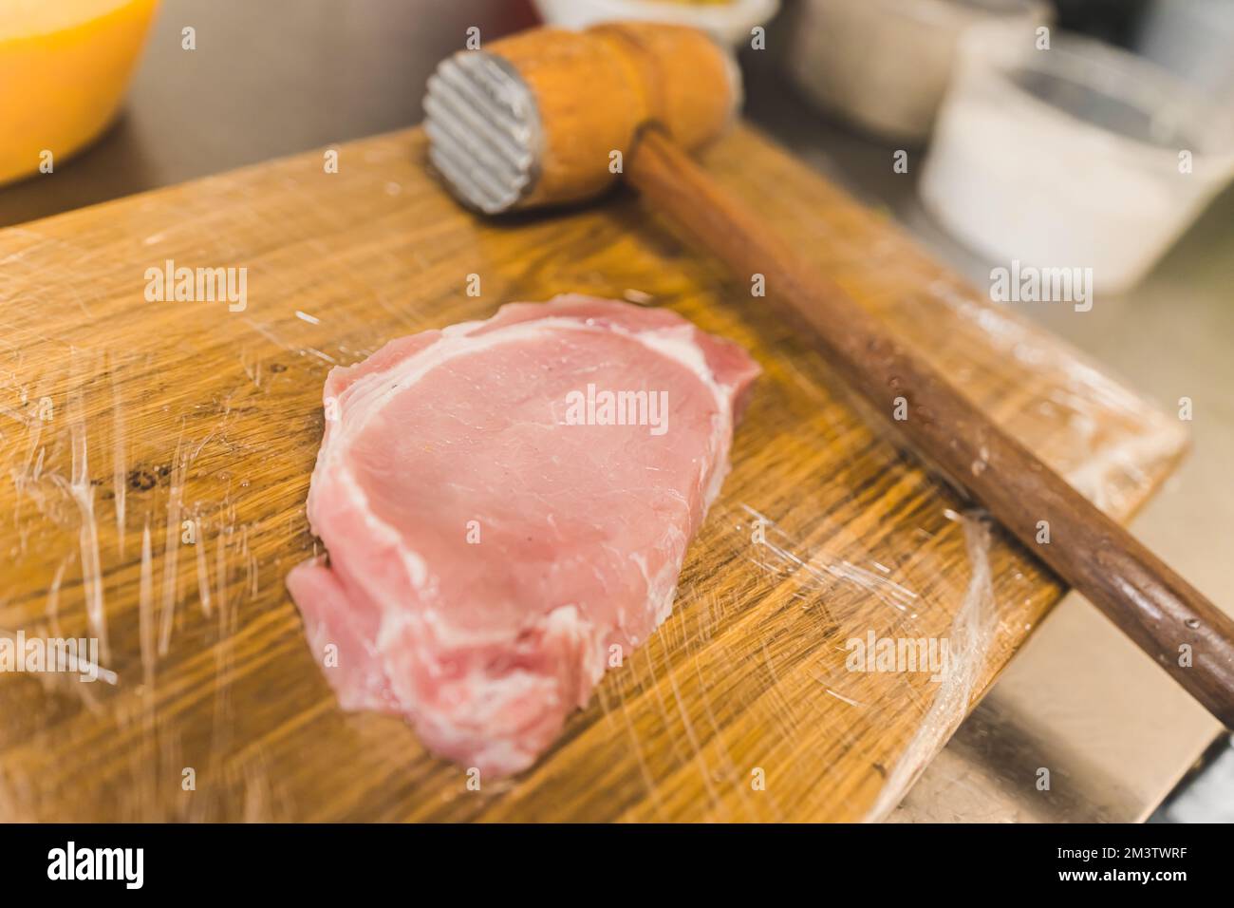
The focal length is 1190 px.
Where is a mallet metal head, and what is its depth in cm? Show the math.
Location: (570, 109)
Endpoints: (430, 146), (736, 66)
Span in the image = √((736 - 430)² + (146 - 66)²) = 316 px
Real span ≈ 9.1 cm
Depth = focal length × real span / span in the image = 1190 × 9.1 / 316 = 34.3 cm
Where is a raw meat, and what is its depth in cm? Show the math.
Location: (510, 514)
Endpoints: (362, 707), (665, 311)
Span in the image = √((665 - 362)² + (707 - 311)²) = 499 px
Real span ≈ 10.9 cm
Depth = focal length × real span / span in the image = 1190 × 10.9 / 499 = 26.0 cm
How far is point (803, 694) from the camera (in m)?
0.260
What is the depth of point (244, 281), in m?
0.305
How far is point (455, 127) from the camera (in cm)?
34.5
